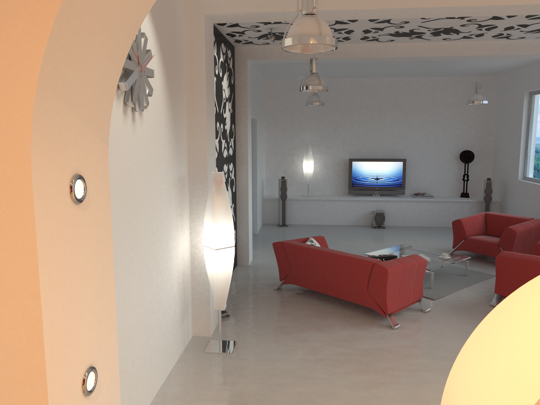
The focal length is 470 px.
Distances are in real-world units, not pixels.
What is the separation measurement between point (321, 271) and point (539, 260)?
8.31 feet

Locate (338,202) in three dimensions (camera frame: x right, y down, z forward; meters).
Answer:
(1.63, 0.01, 11.16)

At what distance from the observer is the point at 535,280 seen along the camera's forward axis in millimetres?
1706

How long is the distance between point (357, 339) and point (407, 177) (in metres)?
7.32

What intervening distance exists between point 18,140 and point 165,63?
114 inches

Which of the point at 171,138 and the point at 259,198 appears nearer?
the point at 171,138

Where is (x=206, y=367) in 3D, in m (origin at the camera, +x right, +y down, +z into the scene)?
(-0.59, 1.53, 4.33)

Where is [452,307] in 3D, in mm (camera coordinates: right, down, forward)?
(2272, 1312, 5832)

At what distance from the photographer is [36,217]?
136cm

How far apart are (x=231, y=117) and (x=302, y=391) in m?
4.34

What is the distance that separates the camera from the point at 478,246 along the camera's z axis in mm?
7838

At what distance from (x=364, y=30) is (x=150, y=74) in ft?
12.1

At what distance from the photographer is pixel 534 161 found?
30.7 feet

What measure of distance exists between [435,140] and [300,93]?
347 centimetres

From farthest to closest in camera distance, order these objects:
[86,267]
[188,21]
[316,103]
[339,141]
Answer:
[339,141], [316,103], [188,21], [86,267]

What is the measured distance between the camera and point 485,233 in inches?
330

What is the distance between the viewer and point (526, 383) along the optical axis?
53.6 inches

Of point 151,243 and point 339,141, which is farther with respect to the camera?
point 339,141

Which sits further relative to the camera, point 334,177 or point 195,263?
point 334,177

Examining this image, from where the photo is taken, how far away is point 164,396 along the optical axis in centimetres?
386

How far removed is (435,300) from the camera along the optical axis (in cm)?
607

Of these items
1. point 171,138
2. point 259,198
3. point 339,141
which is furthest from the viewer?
point 339,141

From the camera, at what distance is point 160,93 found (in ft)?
12.8
